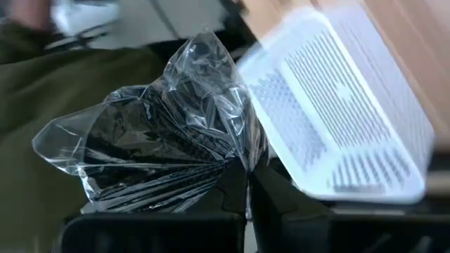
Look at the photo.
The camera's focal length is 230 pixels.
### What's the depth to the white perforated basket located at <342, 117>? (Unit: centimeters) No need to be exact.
29 centimeters.

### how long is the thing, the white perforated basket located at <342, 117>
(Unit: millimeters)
238 millimeters.

